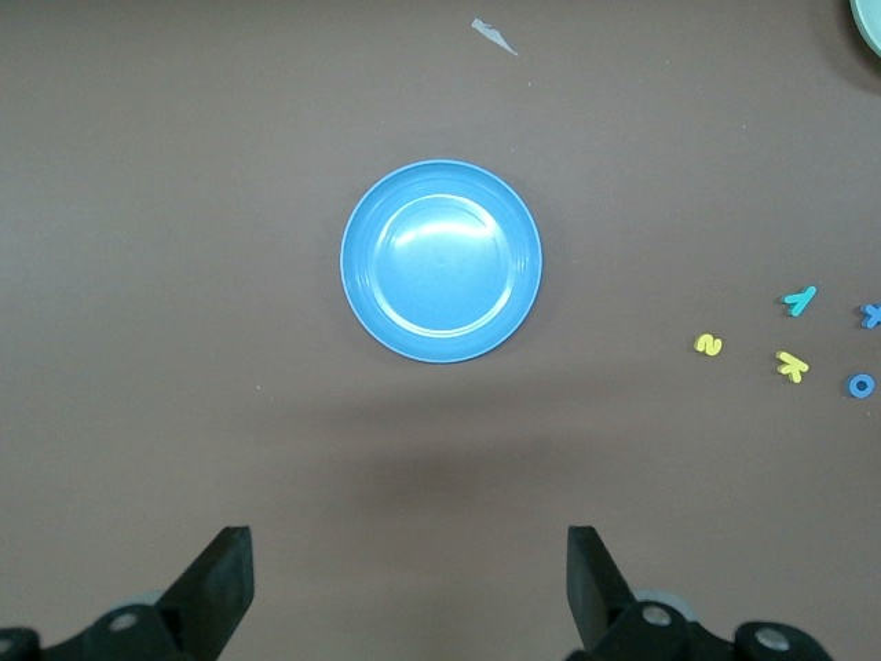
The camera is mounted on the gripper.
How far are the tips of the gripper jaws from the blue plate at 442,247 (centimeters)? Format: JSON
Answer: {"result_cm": 40.3}
